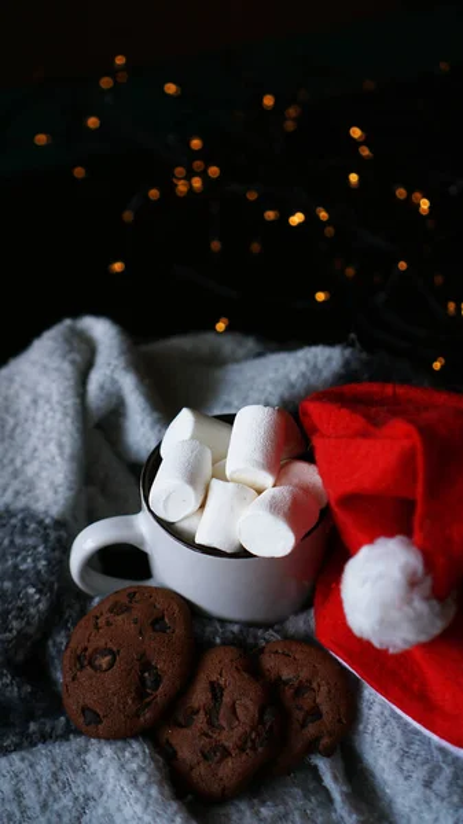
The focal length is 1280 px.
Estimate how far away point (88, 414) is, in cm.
73.7
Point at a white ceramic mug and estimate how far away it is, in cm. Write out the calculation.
Position in the image: (202, 563)
Opposite edges: (76, 539), (312, 585)
Span in the image = sqrt((312 - 76)^2 + (585 - 539)^2) = 240 px
Actual span: about 11.7 cm
Distance = focal length * actual span / span in the image = 1280 * 11.7 / 240 = 62.4 cm
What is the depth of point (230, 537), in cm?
58.9
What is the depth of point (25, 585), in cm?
65.2
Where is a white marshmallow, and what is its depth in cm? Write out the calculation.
Position in the image: (256, 447)
Opposite edges: (250, 486), (263, 407)
Span in the image = sqrt((263 - 250)^2 + (486 - 407)^2) = 80 px
Actual span: about 3.8 cm
Distance = focal length * actual span / span in the image = 1280 * 3.8 / 80 = 60.8 cm
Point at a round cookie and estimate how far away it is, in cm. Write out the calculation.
Position in the image: (127, 661)
Opposite edges: (85, 734), (168, 589)
Span in the image = sqrt((168 - 85)^2 + (734 - 589)^2) = 167 px
Actual span: about 7.7 cm
Distance = focal length * actual span / span in the image = 1280 * 7.7 / 167 = 59.0 cm
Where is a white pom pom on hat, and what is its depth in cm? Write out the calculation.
Position in the image: (392, 596)
Opposite edges: (362, 547), (422, 642)
Span in the image = sqrt((422 - 362)^2 + (642 - 547)^2) = 112 px
Actual span: about 4.7 cm
Distance = focal length * actual span / span in the image = 1280 * 4.7 / 112 = 53.7 cm
